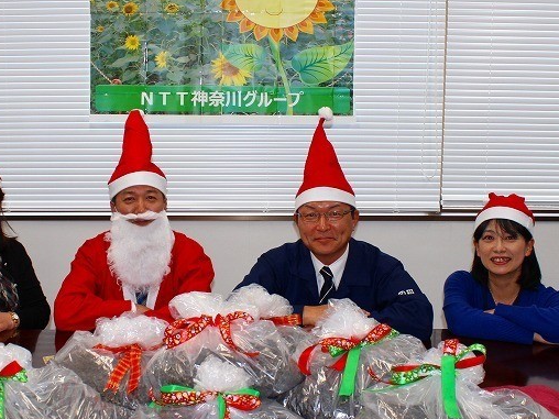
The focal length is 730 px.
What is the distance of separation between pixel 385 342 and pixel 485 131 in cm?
202

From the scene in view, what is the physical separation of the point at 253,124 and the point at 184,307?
173cm

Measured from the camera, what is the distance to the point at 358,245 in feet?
7.84

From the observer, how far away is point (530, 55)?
10.7 ft

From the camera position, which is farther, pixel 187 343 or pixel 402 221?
pixel 402 221

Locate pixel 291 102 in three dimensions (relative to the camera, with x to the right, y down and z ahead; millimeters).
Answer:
(49, -464, 3184)

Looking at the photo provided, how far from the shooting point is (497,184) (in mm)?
3321

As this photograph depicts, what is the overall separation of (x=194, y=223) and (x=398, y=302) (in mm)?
1353

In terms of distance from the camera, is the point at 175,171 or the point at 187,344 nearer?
the point at 187,344

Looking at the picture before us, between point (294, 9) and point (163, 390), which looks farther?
point (294, 9)

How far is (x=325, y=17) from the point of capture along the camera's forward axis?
3.16m

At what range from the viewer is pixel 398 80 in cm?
323

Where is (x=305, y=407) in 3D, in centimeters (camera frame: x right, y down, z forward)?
(5, 37, 138)

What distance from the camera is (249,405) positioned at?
1.21 meters

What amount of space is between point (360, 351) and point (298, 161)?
185cm

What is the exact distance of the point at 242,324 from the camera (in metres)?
1.51

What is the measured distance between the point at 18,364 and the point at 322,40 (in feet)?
7.36

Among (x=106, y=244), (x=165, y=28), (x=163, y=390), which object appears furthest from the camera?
(x=165, y=28)

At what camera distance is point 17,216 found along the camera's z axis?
10.4 feet

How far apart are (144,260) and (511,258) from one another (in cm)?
118

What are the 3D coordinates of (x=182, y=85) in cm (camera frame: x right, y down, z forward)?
(-42, -54, 315)

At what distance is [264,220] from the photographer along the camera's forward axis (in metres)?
3.28

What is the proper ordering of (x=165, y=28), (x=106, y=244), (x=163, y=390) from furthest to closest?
(x=165, y=28) → (x=106, y=244) → (x=163, y=390)
